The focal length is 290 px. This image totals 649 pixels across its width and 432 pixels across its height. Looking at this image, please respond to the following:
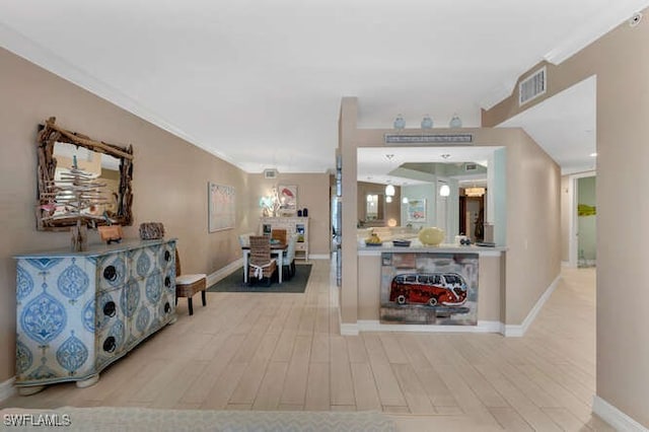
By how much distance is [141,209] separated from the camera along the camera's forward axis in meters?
3.60

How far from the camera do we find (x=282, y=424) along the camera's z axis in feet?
4.16

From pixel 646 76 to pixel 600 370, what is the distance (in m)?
1.90

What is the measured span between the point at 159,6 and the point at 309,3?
95cm

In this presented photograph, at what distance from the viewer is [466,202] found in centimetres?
1113

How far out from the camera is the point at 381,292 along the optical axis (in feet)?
11.1

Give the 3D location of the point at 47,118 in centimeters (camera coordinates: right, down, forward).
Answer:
(-229, -81, 238)

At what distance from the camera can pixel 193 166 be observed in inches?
194

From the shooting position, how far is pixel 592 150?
4.35 meters

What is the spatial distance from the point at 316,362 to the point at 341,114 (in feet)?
8.70

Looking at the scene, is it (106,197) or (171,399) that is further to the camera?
(106,197)

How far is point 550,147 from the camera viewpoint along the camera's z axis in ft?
13.4

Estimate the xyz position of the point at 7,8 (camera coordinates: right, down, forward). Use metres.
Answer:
(-2.04, -1.34, 1.87)

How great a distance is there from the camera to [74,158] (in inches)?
103

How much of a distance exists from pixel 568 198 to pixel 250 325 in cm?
761

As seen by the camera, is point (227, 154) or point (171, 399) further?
point (227, 154)

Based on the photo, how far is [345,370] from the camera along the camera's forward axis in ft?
8.29

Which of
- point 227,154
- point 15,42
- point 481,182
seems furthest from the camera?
point 481,182

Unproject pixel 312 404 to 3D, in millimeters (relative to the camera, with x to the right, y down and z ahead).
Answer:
(-84, 1357, 2088)

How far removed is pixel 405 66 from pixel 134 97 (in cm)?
295

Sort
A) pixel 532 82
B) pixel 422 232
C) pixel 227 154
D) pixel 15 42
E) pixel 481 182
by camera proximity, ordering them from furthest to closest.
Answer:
1. pixel 481 182
2. pixel 227 154
3. pixel 422 232
4. pixel 532 82
5. pixel 15 42

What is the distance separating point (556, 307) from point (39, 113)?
6332 millimetres

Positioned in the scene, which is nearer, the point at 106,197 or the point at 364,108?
the point at 106,197
